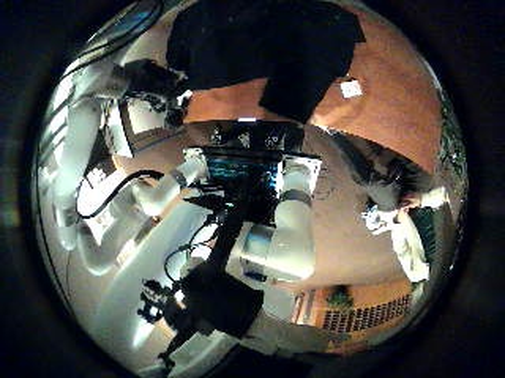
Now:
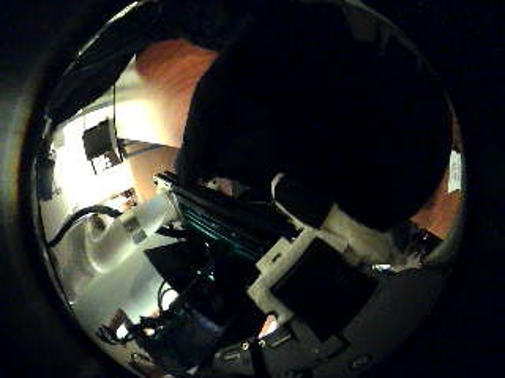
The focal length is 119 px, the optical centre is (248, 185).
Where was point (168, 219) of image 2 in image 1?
[198, 174]
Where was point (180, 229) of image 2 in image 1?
[205, 183]
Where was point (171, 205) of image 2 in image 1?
[200, 163]
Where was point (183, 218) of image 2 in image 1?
[209, 171]
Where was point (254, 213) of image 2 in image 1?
[254, 149]
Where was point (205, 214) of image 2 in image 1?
[227, 159]
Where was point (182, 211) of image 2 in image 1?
[208, 166]
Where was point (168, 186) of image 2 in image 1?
[198, 151]
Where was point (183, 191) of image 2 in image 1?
[211, 149]
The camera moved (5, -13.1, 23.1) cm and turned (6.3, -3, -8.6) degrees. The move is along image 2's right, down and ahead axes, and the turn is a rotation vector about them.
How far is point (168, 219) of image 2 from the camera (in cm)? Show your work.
In image 1: (198, 174)
Lens distortion: too large to triangulate
Estimated depth ≈ 31.0 cm
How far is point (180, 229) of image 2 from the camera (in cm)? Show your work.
In image 1: (205, 183)
Lens distortion: too large to triangulate
Estimated depth ≈ 37.4 cm
